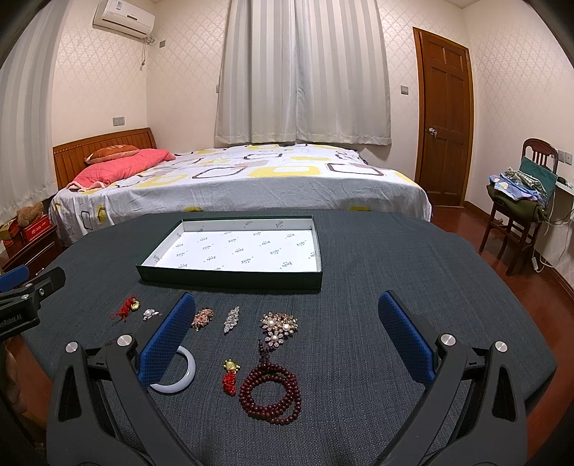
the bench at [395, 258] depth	0.40 m.
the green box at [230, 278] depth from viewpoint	0.33 m.
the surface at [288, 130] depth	1.88 m.
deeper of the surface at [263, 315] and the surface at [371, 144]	The surface at [371, 144].
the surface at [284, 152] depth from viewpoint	1.45 m.
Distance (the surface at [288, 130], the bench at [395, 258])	1.78 m.
